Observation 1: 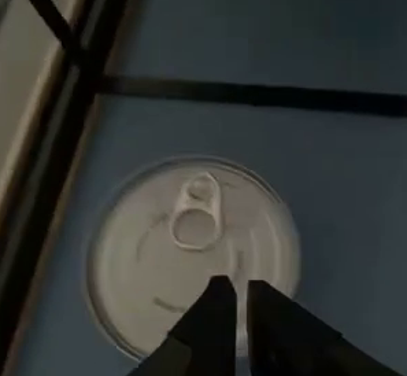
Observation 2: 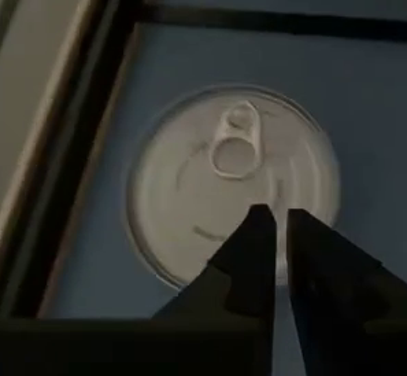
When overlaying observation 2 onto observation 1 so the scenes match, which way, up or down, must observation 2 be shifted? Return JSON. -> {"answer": "down"}
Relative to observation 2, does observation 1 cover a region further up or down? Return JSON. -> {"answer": "up"}
